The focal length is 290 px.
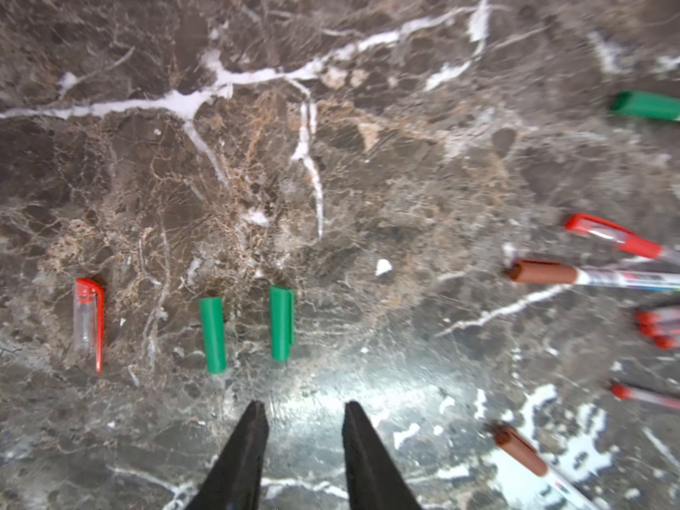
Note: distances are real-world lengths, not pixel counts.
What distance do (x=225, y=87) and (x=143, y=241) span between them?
0.092 meters

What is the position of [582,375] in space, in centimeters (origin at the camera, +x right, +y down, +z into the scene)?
(16.8, 8.0, 22.8)

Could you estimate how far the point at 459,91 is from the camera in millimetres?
180

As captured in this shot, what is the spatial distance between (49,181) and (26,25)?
0.237 ft

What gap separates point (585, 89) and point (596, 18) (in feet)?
0.121

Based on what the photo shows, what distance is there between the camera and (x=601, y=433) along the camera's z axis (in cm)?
23.9

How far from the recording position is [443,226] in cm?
18.9

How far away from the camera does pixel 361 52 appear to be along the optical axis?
0.537ft

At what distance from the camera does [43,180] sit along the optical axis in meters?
0.132

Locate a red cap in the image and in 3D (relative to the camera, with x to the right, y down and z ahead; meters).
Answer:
(88, 325), at (-0.141, 0.037, 0.142)

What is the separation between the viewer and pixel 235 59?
0.148 metres

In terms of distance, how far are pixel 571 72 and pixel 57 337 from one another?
0.339 metres

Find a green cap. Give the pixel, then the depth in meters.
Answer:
(212, 335), 0.151 meters

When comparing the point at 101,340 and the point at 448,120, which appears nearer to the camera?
the point at 101,340

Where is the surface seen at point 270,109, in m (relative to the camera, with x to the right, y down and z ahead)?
(-0.040, -0.076, 0.156)

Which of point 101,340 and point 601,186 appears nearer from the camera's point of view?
point 101,340

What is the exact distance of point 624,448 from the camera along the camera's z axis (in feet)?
0.807

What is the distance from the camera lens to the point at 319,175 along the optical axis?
0.167 m

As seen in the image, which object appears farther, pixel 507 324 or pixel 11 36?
pixel 507 324
